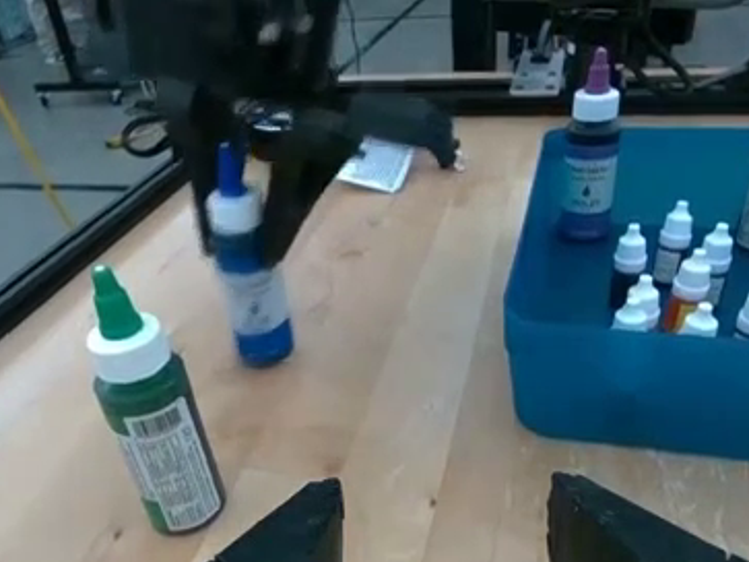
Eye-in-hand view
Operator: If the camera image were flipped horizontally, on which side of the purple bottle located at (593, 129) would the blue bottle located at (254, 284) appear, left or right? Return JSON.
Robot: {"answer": "right"}
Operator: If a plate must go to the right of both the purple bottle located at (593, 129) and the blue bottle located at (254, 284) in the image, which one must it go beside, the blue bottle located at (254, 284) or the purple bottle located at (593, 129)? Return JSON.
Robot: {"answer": "the purple bottle"}
